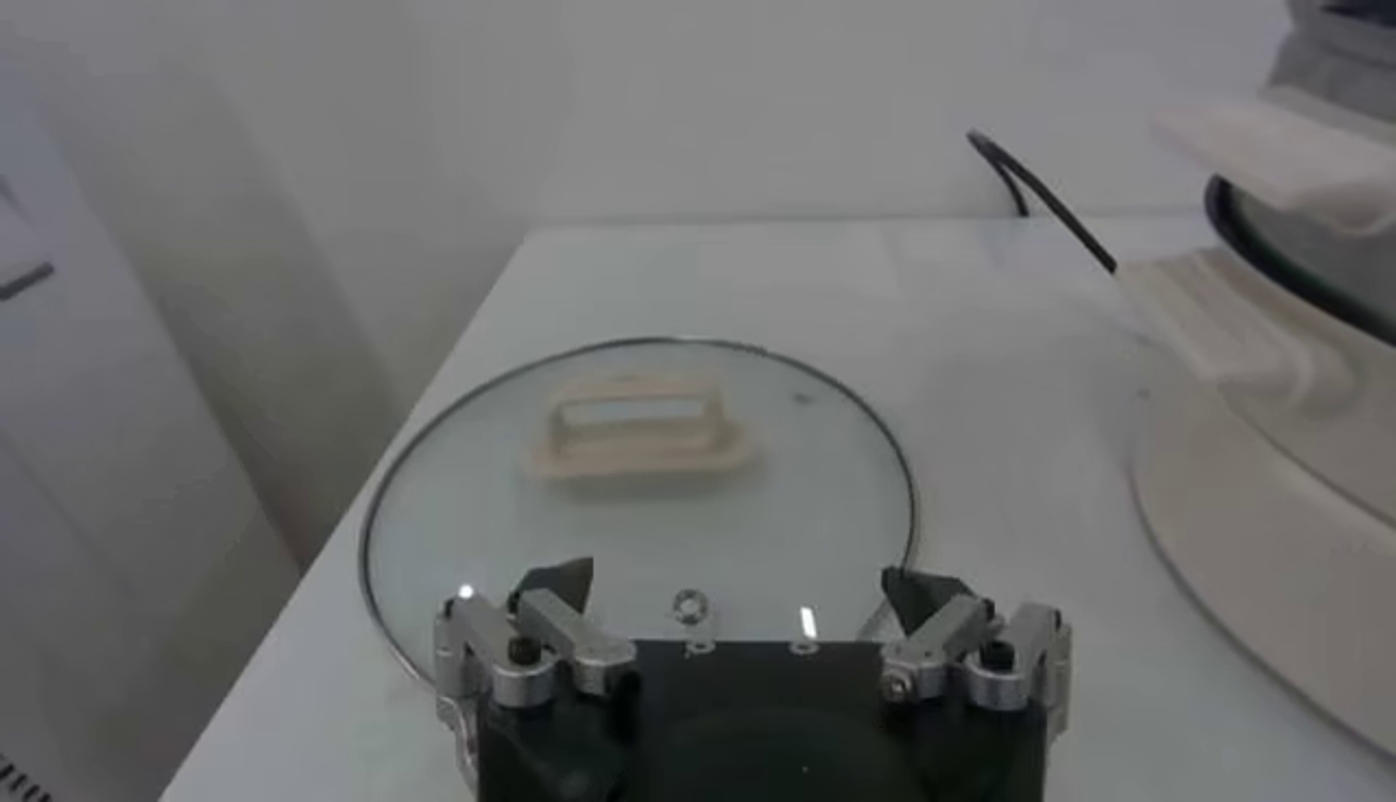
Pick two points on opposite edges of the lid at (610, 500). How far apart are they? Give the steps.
Real size ≈ 27.9 cm
Endpoints: (367, 522), (910, 475)
Size in pixels = √((910 − 367)² + (522 − 475)²) = 545 px
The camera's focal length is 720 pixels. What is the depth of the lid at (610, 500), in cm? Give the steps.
Distance = focal length × real size / size in pixels = 720 × 27.9 / 545 = 36.9 cm
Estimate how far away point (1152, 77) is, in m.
0.570
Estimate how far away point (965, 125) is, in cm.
59.9
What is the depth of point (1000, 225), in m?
0.623
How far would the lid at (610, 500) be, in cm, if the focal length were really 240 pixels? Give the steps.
Distance = focal length × real size / size in pixels = 240 × 27.9 / 545 = 12.3 cm
